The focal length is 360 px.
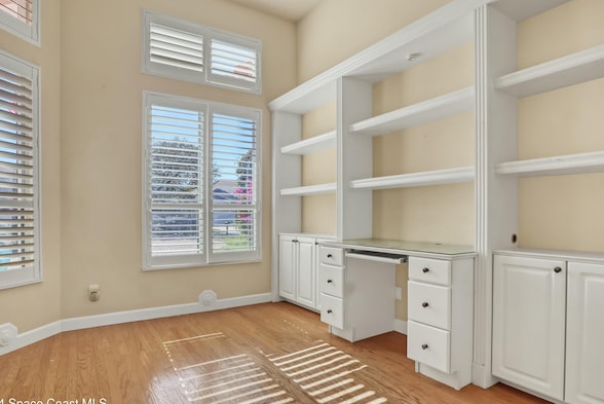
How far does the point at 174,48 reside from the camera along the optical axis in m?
3.91

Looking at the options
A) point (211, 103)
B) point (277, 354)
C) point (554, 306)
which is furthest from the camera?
point (211, 103)

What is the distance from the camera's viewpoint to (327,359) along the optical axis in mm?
2723

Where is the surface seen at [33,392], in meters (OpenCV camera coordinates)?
(-1.67, 1.18, 2.19)

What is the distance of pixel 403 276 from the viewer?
3.28 meters

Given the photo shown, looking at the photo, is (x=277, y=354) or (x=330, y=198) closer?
(x=277, y=354)

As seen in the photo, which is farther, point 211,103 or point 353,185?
point 211,103

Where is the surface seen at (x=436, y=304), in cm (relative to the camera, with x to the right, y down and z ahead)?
(86, 66, 232)

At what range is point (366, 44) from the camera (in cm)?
372

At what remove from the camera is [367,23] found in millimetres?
3713

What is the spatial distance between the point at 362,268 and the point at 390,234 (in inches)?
19.5

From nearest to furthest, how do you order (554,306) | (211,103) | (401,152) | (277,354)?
(554,306) → (277,354) → (401,152) → (211,103)

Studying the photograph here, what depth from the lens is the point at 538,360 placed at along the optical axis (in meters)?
2.07

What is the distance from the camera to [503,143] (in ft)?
7.84

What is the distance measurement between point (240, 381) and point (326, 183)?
238 centimetres

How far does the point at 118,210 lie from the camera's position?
360 centimetres

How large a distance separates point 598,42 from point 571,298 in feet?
4.89

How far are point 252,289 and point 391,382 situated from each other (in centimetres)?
234

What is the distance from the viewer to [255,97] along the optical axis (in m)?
4.42

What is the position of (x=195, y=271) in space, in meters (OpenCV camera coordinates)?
(-1.19, 0.78, 3.99)

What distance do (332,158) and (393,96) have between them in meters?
1.02

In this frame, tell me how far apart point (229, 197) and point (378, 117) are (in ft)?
6.55

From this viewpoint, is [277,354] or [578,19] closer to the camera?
[578,19]
